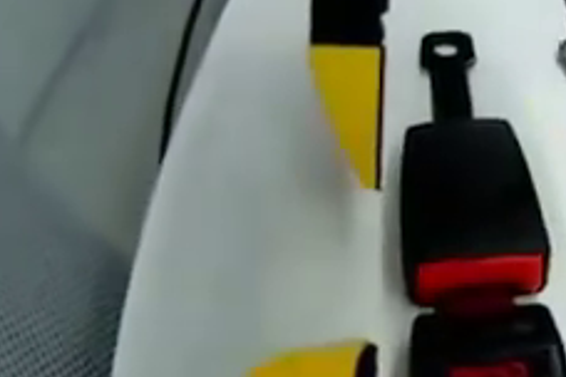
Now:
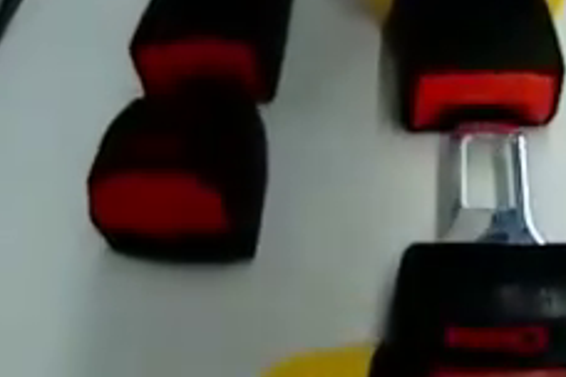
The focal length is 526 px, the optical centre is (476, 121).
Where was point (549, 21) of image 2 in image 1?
moved
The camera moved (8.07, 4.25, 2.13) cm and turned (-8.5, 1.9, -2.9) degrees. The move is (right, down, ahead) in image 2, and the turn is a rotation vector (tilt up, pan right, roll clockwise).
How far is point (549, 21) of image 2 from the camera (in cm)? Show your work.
Match in image 1: it moved, so can't triangulate
Depth by eye ≈ 16.3 cm
